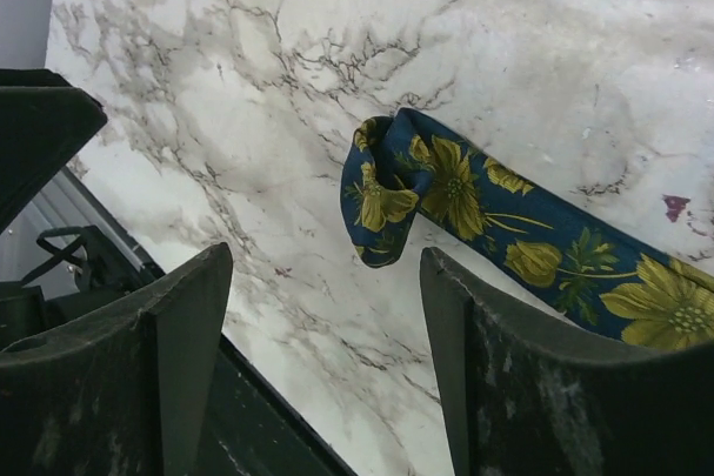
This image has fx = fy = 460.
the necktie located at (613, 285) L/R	right
